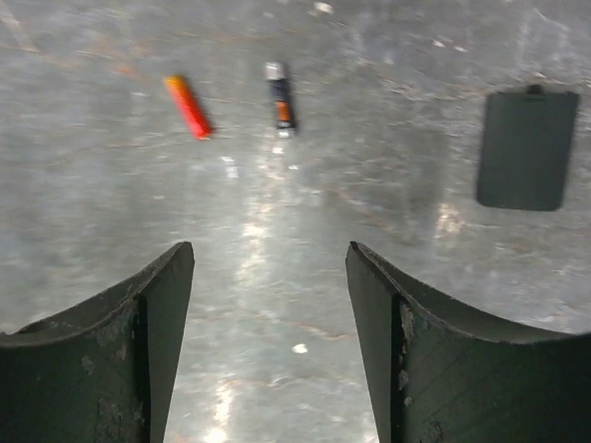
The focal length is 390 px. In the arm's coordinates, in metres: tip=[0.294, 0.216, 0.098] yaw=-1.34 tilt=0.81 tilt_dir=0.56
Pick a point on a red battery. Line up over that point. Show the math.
Red battery: pixel (188, 107)
Going straight down, the gripper lands at: (316, 216)
Gap right in the image ≈ -0.077 m
Gap up in the image ≈ 0.066 m
Image right, in the arm's axes = (cos(yaw), sin(yaw)) = (cos(-1.34), sin(-1.34)) = (0.229, -0.973)
Image up, in the arm's axes = (-sin(yaw), cos(yaw)) = (0.973, 0.229)
Move = gap right · image right + gap up · image up = -0.077 · (0.229, -0.973) + 0.066 · (0.973, 0.229) = (0.047, 0.090) m
Goal = tip + move = (0.294, 0.216) + (0.047, 0.090) = (0.341, 0.306) m
Distance to move = √(0.047² + 0.090²) = 0.102 m
Lined up before the move (within 0.02 m)? 0.102 ≥ 0.02, so no
